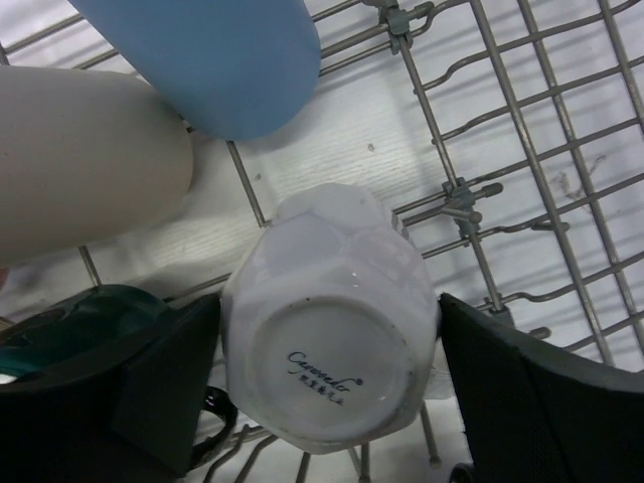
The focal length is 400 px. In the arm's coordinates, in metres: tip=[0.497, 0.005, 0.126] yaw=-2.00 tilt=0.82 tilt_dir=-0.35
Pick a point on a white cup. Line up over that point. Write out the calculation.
White cup: pixel (332, 306)
Spot straight below the gripper: (326, 295)
Gap right in the image ≈ 0.006 m
Gap up in the image ≈ 0.005 m, ignoring height (the point only appears below the landing spot because of the viewpoint)
Image right, in the arm's axes = (cos(yaw), sin(yaw)) = (cos(-2.00), sin(-2.00)) = (-0.416, -0.909)
Image up, in the arm's axes = (-sin(yaw), cos(yaw)) = (0.909, -0.416)
Move = gap right × image right + gap up × image up = 0.006 × (-0.416, -0.909) + 0.005 × (0.909, -0.416) = (0.002, -0.008) m
Goal = tip + move = (0.497, 0.005) + (0.002, -0.008) = (0.499, -0.003) m
Distance to move = √(0.002² + (-0.008)²) = 0.008 m
Lined up to begin with (within 0.02 m)? 0.008 < 0.02, so yes
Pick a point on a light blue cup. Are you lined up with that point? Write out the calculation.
Light blue cup: pixel (233, 62)
Spot straight below the gripper: (326, 295)
Gap right in the image ≈ -0.035 m
Gap up in the image ≈ 0.088 m
Image right, in the arm's axes = (cos(yaw), sin(yaw)) = (cos(-2.00), sin(-2.00)) = (-0.416, -0.909)
Image up, in the arm's axes = (-sin(yaw), cos(yaw)) = (0.909, -0.416)
Move = gap right × image right + gap up × image up = -0.035 × (-0.416, -0.909) + 0.088 × (0.909, -0.416) = (0.095, -0.005) m
Goal = tip + move = (0.497, 0.005) + (0.095, -0.005) = (0.592, 0.000) m
Distance to move = √(0.095² + (-0.005)²) = 0.095 m
Lined up (within 0.02 m)? 0.095 ≥ 0.02, so no
